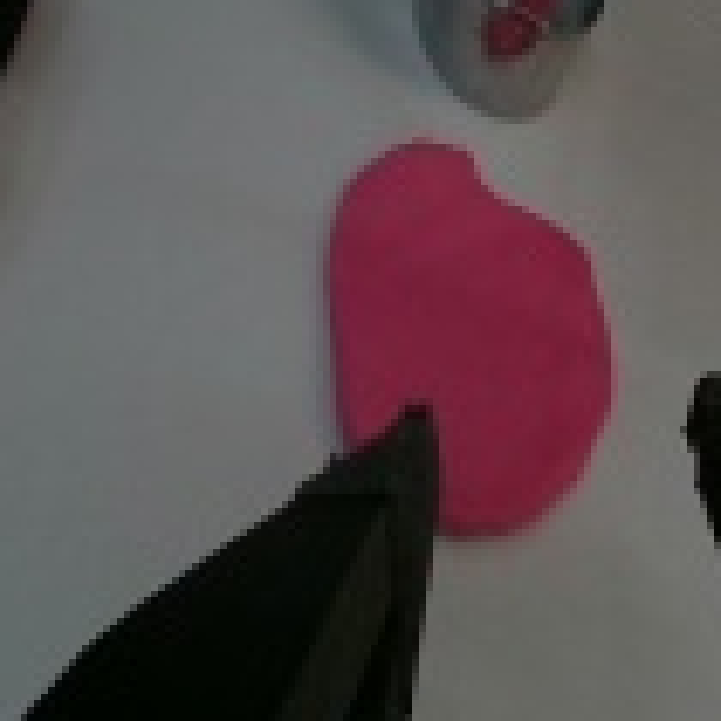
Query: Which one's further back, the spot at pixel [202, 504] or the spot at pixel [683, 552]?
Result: The spot at pixel [683, 552].
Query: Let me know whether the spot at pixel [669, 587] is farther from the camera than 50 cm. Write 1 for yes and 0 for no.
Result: 0
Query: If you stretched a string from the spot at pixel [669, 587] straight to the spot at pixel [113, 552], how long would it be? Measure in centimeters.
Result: 15.6 cm.
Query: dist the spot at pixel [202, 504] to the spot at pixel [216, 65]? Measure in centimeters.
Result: 10.6 cm.
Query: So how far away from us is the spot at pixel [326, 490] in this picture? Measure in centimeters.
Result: 11.8 cm.
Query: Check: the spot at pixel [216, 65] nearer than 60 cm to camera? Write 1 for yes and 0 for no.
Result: 1
